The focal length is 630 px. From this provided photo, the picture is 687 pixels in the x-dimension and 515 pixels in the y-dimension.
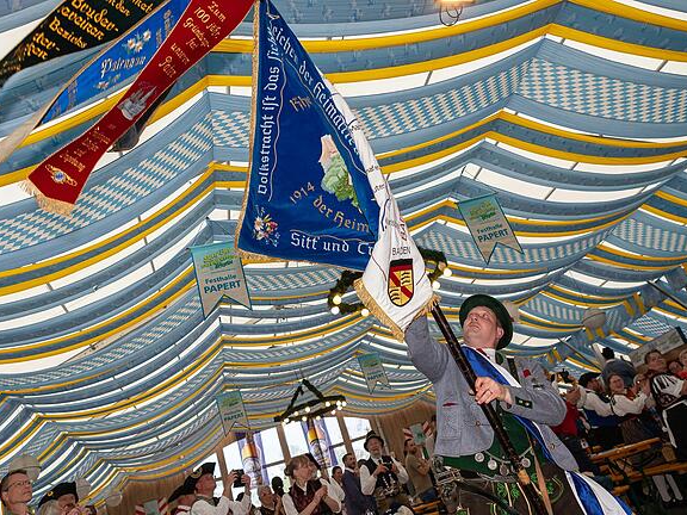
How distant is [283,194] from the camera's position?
2668 millimetres

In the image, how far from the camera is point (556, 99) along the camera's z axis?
7.14 metres

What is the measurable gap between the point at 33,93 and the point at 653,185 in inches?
349

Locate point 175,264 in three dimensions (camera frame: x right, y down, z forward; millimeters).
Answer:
(-2203, 87, 8168)

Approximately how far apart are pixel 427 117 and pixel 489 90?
28.7 inches

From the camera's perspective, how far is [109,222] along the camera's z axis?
609cm

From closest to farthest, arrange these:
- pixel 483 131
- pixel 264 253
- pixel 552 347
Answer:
pixel 264 253, pixel 483 131, pixel 552 347

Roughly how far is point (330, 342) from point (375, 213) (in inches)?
477

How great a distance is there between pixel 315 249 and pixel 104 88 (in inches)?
47.0

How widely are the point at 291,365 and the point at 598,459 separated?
10128 millimetres

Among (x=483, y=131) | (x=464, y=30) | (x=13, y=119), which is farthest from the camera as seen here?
(x=483, y=131)

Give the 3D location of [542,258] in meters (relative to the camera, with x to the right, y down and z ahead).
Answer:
(3.52, 0.01, 11.29)

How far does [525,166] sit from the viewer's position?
338 inches

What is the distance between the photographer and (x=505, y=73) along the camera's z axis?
6.72m

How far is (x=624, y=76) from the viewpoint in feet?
21.8

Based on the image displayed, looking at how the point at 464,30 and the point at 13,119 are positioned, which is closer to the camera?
the point at 13,119

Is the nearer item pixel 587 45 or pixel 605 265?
pixel 587 45

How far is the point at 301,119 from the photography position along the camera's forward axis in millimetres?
2725

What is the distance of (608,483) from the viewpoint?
4703 millimetres

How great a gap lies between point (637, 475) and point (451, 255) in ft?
19.1

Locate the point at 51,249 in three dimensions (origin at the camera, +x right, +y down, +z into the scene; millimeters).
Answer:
(-2767, -73, 5850)

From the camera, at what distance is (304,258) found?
2.61m

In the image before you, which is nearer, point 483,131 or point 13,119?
point 13,119
